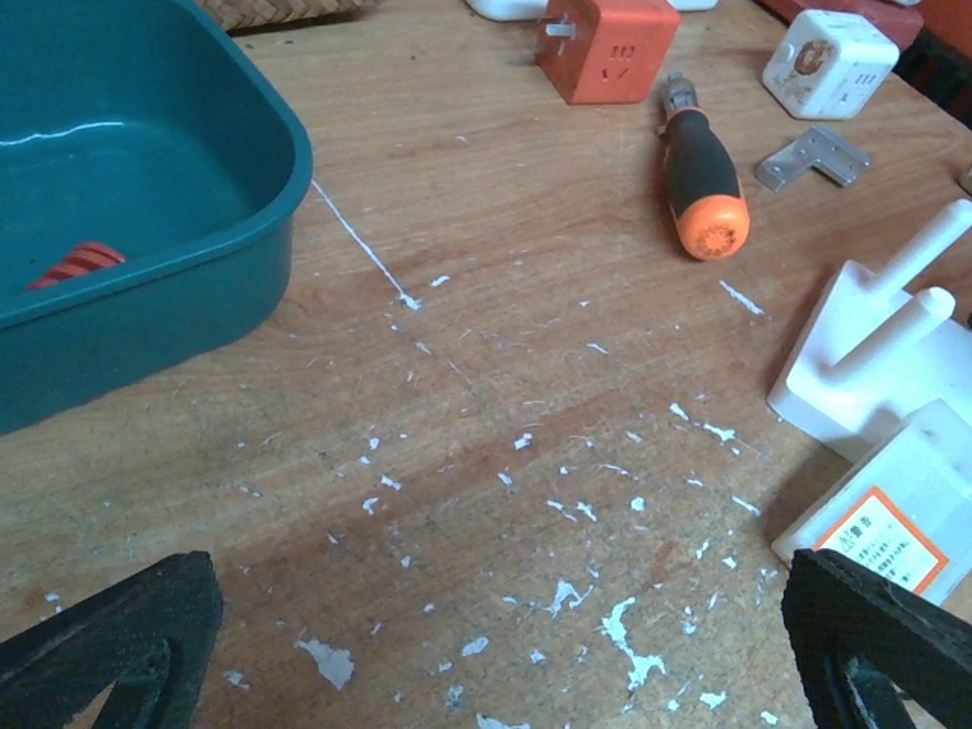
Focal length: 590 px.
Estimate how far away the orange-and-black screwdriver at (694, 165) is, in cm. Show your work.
Physical size ≈ 3.3 cm
Endpoints: (665, 175), (727, 156)
Size in the image = √((727 - 665)² + (175 - 156)²) = 65 px
Depth = focal length · physical size / size in the image = 590 · 3.3 / 65 = 30.0 cm
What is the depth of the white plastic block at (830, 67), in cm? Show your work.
Physical size ≈ 7.6 cm
Endpoints: (787, 33), (868, 97)
Size in the image = √((868 - 787)² + (97 - 33)²) = 103 px
Depth = focal length · physical size / size in the image = 590 · 7.6 / 103 = 43.5 cm
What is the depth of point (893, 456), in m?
0.227
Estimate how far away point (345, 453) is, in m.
0.210
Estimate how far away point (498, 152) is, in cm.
33.2
